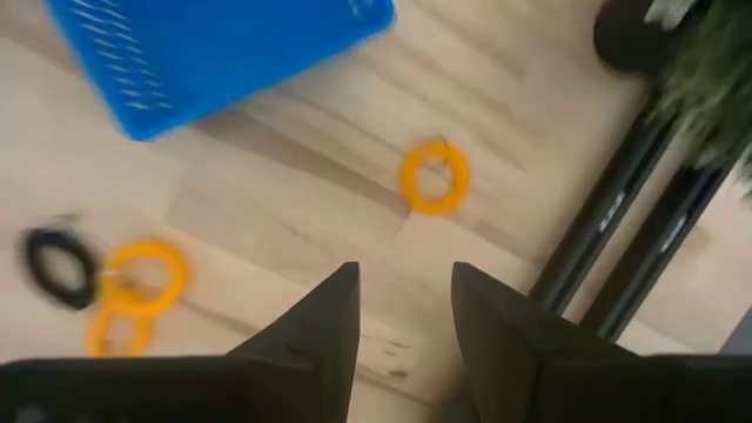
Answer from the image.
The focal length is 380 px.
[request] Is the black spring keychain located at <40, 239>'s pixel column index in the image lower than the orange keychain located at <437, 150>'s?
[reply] Yes
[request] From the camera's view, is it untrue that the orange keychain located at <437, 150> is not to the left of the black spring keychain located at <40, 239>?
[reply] No
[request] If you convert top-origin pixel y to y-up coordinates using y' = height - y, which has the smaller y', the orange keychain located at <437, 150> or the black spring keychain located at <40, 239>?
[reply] The black spring keychain
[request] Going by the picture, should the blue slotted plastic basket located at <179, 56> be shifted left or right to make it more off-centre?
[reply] Left
